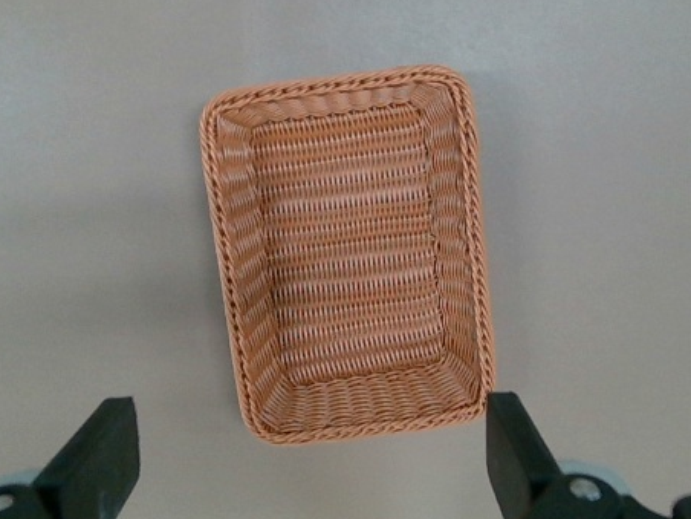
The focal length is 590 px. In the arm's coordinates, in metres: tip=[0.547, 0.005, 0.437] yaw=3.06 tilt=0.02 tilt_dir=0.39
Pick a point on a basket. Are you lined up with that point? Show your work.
Basket: pixel (343, 187)
Where the gripper would land: (344, 196)
Error right in the image ≈ -0.002 m
Error up in the image ≈ 0.008 m
Image right, in the arm's axes = (cos(yaw), sin(yaw)) = (cos(3.06), sin(3.06)) = (-0.997, 0.082)
Image up, in the arm's axes = (-sin(yaw), cos(yaw)) = (-0.082, -0.997)
Move = error right · image right + error up · image up = -0.002 · (-0.997, 0.082) + 0.008 · (-0.082, -0.997) = (0.001, -0.008) m
Target = tip + move = (0.547, 0.005) + (0.001, -0.008) = (0.548, -0.003) m
Length of the move = √(0.001² + (-0.008)²) = 0.008 m
Lined up (within 0.02 m)? 0.008 < 0.02, so yes
